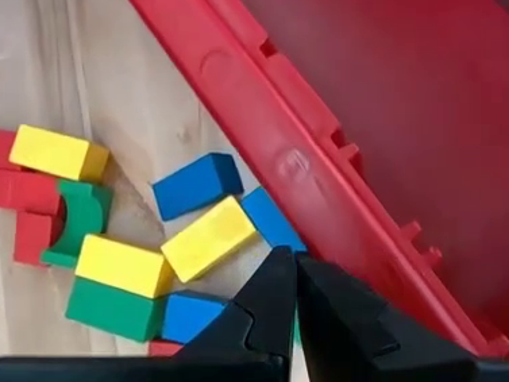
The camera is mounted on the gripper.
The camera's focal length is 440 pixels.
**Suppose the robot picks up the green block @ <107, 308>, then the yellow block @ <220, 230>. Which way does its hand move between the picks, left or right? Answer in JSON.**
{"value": "right"}

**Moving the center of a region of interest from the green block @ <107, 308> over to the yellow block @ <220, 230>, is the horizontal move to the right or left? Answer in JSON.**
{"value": "right"}

